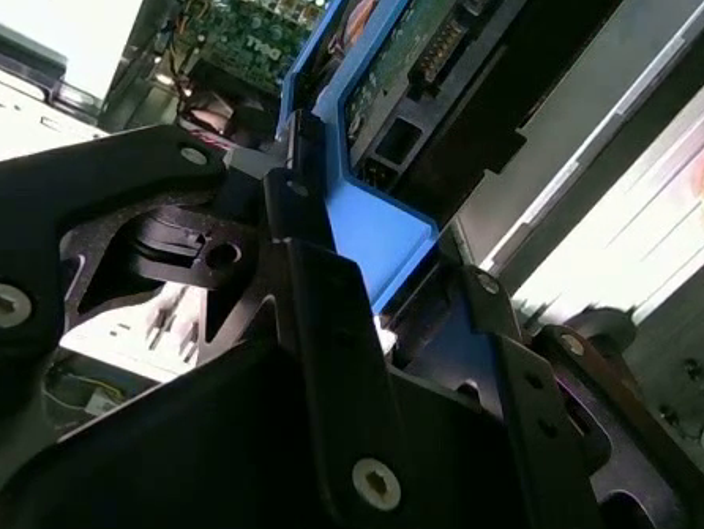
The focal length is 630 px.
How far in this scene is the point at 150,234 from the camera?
10.2 centimetres

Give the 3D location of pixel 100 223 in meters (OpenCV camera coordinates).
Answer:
(-0.036, -0.006, 0.087)

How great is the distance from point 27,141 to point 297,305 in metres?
0.294

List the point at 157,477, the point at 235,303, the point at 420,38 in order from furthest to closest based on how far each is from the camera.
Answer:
the point at 420,38, the point at 235,303, the point at 157,477

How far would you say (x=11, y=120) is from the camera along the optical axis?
0.306 m

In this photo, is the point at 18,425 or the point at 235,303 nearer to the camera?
the point at 18,425

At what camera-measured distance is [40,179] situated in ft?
0.275

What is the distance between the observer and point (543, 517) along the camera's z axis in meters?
0.078

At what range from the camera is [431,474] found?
0.081 meters

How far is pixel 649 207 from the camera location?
1.834 ft

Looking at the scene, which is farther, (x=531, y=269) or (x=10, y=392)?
(x=531, y=269)

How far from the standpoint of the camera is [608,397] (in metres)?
0.115

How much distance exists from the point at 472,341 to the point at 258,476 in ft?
0.178

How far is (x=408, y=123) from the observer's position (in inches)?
5.19

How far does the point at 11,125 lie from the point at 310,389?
0.305 meters

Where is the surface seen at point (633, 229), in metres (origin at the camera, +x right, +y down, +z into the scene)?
(0.252, -0.032, 0.572)

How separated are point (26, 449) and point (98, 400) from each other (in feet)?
6.231

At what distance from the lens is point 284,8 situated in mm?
417

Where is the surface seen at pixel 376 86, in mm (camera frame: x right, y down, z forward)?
(6, -43, 147)

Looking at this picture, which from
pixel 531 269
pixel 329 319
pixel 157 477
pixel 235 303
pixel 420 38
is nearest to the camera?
pixel 157 477

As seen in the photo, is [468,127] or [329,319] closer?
[329,319]

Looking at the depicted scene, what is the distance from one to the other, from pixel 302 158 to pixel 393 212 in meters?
0.025

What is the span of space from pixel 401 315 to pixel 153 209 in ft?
0.200
